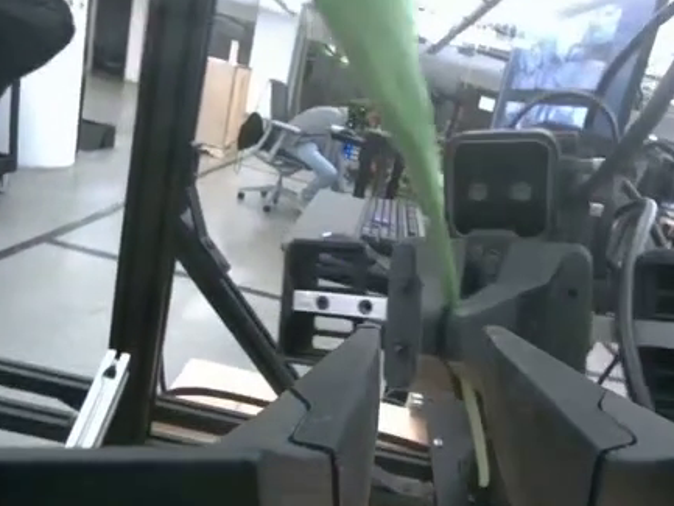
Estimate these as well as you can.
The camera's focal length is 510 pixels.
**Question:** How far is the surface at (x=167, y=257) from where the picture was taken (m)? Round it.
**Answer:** 0.42 m

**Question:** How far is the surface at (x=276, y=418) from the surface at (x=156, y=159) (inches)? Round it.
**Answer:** 14 in

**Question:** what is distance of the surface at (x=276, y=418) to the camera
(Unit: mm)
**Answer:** 67 mm

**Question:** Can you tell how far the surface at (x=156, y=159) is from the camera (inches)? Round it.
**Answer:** 15 in

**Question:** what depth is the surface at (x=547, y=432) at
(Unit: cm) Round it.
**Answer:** 7 cm

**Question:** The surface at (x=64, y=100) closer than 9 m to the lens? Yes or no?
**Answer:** yes

